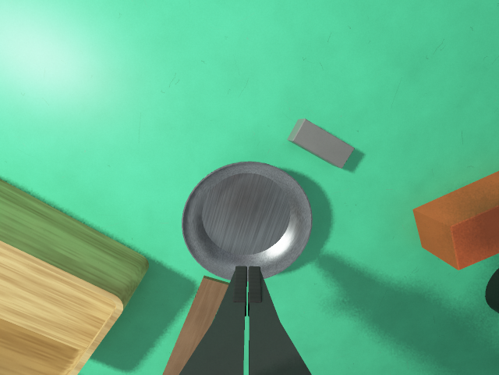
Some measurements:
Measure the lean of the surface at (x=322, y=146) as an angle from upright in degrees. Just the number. 90
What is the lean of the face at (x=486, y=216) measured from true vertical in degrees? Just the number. 89
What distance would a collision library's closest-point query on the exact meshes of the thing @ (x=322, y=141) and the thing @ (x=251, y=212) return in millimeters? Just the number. 25
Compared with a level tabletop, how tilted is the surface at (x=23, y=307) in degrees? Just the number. 0
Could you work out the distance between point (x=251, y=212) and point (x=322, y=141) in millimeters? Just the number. 88
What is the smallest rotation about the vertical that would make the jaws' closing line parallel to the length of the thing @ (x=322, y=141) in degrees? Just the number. 27
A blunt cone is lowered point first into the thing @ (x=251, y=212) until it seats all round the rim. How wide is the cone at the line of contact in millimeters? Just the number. 108
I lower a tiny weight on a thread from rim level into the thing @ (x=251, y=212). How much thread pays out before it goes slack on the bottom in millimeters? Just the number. 22
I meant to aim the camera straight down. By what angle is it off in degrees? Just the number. 16
